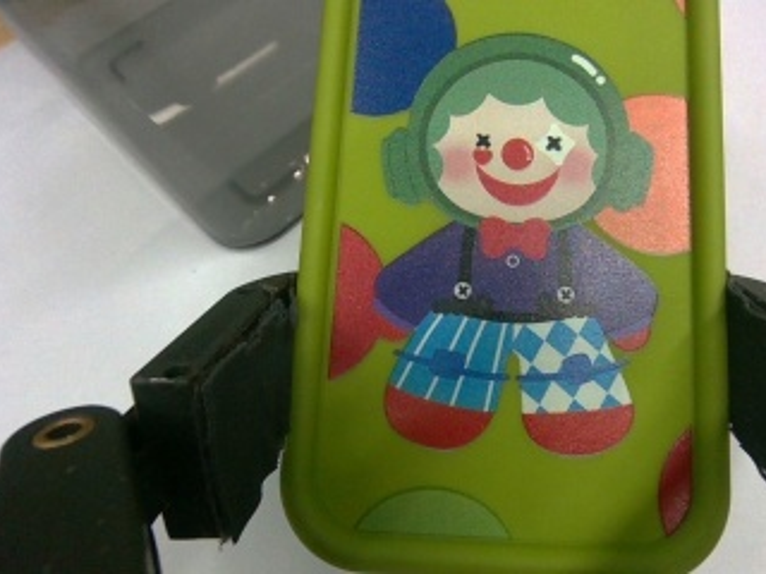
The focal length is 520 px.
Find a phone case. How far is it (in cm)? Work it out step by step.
Pixel: (506, 448)
Edge pixels: (300, 285), (724, 285)
Apparent span = 724 − 300 = 424 px
True span ≈ 6.8 cm
Distance from the camera = focal length × true span ÷ apparent span = 520 × 6.8 ÷ 424 = 8.3 cm
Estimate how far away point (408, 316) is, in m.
0.084
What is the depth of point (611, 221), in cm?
8.5
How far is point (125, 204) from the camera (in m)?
0.206
